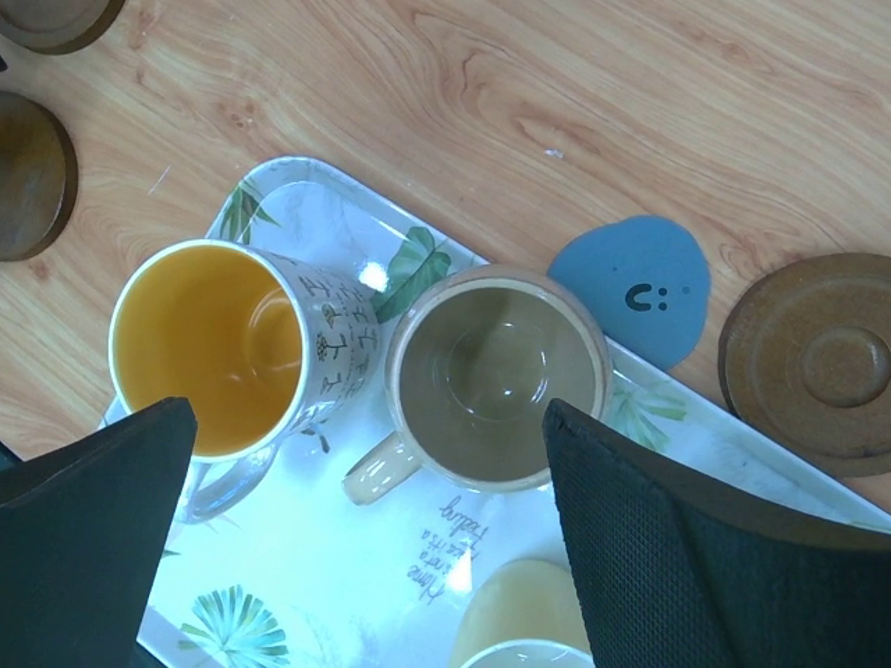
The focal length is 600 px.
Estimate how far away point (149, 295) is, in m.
0.246
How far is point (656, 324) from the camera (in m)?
0.312
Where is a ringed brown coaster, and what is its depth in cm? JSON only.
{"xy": [848, 341], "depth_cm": 29.0}
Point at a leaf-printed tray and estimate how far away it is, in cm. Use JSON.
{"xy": [311, 581], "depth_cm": 35.6}
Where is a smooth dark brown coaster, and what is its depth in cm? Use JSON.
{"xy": [53, 27], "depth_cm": 37.4}
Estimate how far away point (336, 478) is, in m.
0.351
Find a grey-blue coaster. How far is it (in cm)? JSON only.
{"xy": [631, 267], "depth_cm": 31.4}
